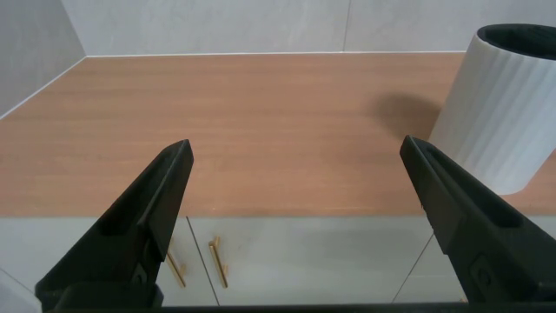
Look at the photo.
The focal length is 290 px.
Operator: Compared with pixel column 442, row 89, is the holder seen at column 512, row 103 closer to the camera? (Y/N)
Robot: Y.
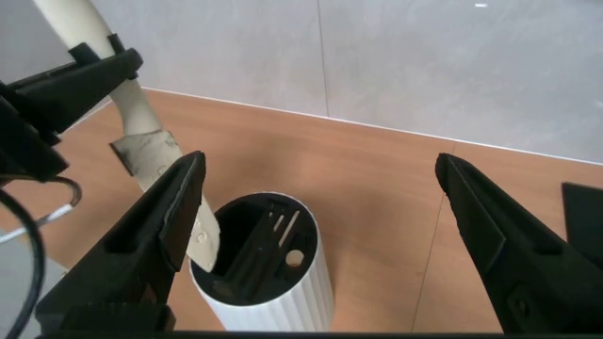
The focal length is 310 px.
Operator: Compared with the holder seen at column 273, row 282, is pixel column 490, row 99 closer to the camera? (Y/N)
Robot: N.
